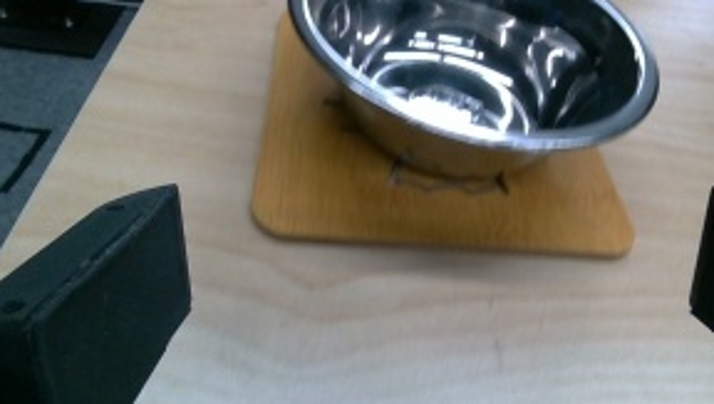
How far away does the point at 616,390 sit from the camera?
6.27 inches

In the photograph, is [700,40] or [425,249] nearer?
[425,249]

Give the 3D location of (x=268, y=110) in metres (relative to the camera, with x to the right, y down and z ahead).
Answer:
(-0.034, -0.036, 0.214)

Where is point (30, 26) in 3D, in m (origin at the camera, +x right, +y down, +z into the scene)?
(-0.745, -0.405, 1.259)

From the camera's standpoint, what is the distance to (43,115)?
1.104m

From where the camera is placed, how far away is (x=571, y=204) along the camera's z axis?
202mm

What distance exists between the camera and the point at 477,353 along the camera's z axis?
162 millimetres

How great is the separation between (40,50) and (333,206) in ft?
4.236

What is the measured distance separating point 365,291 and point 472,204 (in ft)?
0.175

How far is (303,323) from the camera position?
162 millimetres

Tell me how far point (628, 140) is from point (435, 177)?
0.343 ft

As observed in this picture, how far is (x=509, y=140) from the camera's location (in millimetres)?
152

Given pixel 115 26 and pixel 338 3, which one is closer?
pixel 338 3

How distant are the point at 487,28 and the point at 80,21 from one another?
1.319 meters

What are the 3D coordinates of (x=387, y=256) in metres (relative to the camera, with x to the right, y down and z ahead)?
(0.011, 0.018, 0.180)

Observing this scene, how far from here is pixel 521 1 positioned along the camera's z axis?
0.236m

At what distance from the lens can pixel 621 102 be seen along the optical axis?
6.87 inches

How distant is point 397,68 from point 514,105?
5.4 cm

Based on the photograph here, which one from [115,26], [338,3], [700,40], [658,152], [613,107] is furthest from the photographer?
[115,26]

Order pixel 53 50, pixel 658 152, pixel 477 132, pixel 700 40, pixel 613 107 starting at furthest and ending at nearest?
1. pixel 53 50
2. pixel 700 40
3. pixel 658 152
4. pixel 613 107
5. pixel 477 132

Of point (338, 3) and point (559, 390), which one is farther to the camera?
point (338, 3)

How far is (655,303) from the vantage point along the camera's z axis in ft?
0.596

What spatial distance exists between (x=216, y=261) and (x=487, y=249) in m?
0.090
